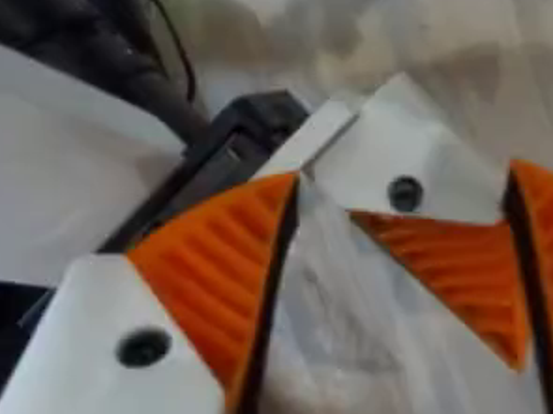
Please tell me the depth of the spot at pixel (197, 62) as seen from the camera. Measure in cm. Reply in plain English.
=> I'd estimate 40.4 centimetres.
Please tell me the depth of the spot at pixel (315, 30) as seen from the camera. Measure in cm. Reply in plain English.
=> I'd estimate 37.6 centimetres.
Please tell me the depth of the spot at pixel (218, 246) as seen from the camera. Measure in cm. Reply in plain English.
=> I'd estimate 14.6 centimetres.
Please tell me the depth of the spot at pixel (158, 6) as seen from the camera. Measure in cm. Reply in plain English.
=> I'd estimate 40.4 centimetres.
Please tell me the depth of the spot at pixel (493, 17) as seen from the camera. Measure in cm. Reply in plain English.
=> I'd estimate 34.3 centimetres.
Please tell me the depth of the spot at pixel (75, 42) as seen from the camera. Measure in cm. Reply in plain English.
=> I'd estimate 24.4 centimetres.
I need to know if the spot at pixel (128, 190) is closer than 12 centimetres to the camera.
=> nope
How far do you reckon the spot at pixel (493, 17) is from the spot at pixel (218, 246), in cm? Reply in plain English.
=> Straight line: 25.7 centimetres.
